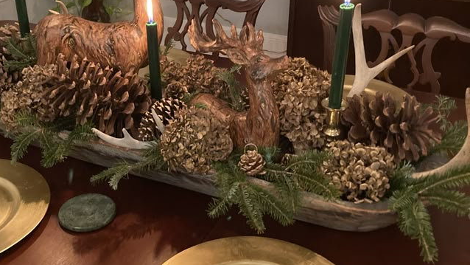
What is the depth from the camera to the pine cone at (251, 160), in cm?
90.2
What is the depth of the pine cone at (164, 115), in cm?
99.7
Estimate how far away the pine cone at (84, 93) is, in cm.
102.9
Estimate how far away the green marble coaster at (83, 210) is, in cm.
96.2
